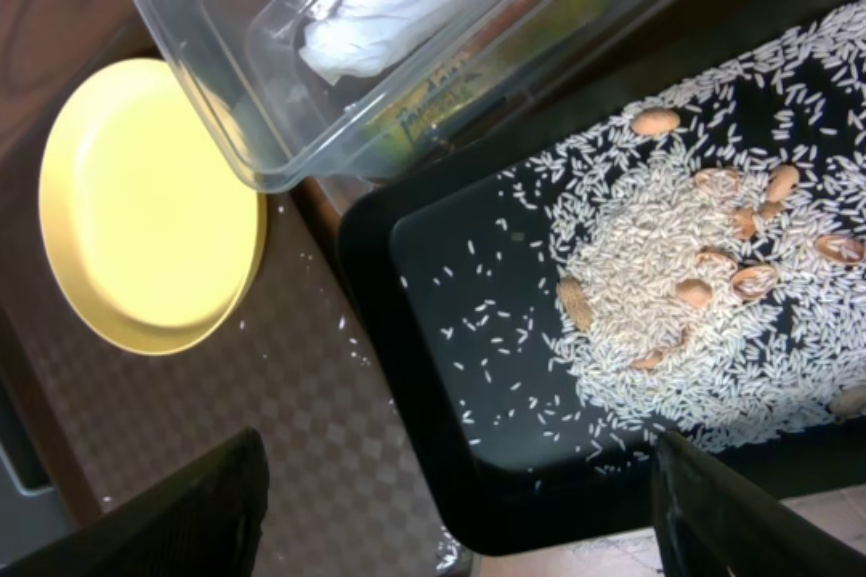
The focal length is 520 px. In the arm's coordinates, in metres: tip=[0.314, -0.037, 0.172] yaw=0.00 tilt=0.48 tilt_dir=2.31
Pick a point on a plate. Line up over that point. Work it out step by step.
Plate: at (153, 215)
Spot straight below the gripper: (570, 328)
Gap right in the image ≈ -0.275 m
Gap up in the image ≈ 0.059 m
Image right, in the arm's axes = (cos(yaw), sin(yaw)) = (cos(0.00), sin(0.00)) = (1.000, 0.000)
Image up, in the arm's axes = (-sin(yaw), cos(yaw)) = (0.000, 1.000)
Move = gap right * image right + gap up * image up = -0.275 * (1.000, 0.000) + 0.059 * (0.000, 1.000) = (-0.275, 0.059) m
Target = tip + move = (0.314, -0.037) + (-0.275, 0.059) = (0.039, 0.022) m
Distance to move = sqrt((-0.275)^2 + 0.059^2) = 0.281 m
Lined up before moving (within 0.02 m)? 0.281 >= 0.02, so no
